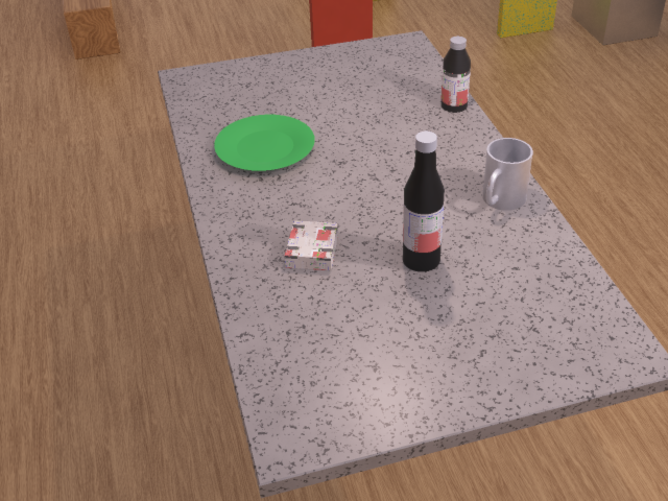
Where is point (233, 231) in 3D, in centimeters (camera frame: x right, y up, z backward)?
(-16.6, 3.2, -143.9)

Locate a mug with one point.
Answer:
[505, 176]

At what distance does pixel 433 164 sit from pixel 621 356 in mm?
379

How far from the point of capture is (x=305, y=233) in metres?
1.386

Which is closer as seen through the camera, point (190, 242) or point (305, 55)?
point (305, 55)

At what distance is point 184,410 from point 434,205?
3.915ft

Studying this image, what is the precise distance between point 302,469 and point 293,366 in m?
0.170

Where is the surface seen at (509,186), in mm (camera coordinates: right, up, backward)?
(291, 106, -1421)

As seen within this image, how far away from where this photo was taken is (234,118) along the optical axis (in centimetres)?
170.0

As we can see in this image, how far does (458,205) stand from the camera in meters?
1.470

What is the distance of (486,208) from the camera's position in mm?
1461

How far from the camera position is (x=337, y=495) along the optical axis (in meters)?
2.015

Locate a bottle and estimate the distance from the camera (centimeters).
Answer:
(455, 76), 164.0 centimeters

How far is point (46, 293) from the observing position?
8.436 ft

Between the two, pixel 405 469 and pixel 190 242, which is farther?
pixel 190 242

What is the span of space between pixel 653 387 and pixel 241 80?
3.437 ft

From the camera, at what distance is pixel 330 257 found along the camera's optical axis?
1340 millimetres

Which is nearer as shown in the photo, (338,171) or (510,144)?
(510,144)

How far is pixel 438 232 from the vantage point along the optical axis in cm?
130.7

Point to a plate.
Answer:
(264, 142)
